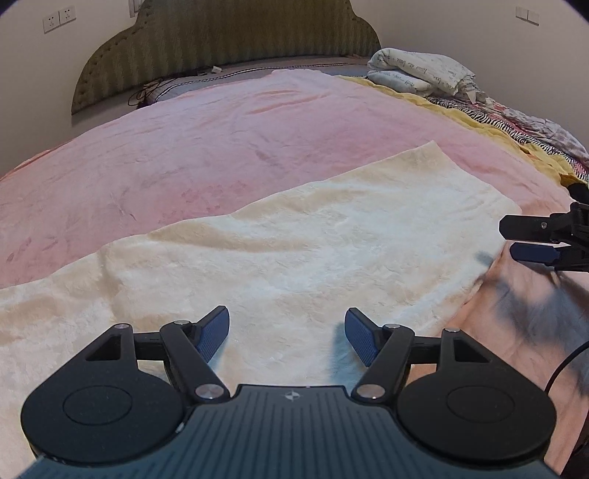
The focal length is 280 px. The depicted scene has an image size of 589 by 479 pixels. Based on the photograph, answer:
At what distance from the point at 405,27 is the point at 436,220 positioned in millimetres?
2155

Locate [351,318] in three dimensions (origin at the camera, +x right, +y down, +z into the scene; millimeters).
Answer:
(28, 34, 127)

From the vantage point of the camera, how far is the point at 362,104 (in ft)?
1.618

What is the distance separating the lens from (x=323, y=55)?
1.500 metres

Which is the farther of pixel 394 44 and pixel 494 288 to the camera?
pixel 394 44

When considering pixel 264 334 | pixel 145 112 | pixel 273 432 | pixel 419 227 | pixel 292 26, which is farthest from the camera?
pixel 292 26

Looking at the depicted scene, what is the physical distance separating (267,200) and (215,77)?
42.10 inches

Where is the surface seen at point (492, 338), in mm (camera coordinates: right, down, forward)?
(142, 64, 148)

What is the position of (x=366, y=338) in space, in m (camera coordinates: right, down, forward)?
(0.031, 0.037, 0.105)

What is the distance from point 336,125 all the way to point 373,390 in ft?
1.366

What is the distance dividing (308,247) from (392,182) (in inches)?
5.54

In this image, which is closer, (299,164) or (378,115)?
(299,164)

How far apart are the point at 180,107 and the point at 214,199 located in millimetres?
410

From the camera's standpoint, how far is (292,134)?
374 millimetres

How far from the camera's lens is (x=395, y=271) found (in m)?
0.188

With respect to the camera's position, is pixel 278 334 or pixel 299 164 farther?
pixel 299 164

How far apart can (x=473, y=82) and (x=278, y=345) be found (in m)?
1.212

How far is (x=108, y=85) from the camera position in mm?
915

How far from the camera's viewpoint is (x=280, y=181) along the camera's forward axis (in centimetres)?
28.4

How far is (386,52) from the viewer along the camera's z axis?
77.8cm

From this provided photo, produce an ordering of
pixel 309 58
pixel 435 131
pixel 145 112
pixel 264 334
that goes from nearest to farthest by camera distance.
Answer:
pixel 264 334 → pixel 435 131 → pixel 145 112 → pixel 309 58

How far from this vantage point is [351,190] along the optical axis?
26.4 cm

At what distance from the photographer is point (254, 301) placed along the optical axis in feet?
0.547
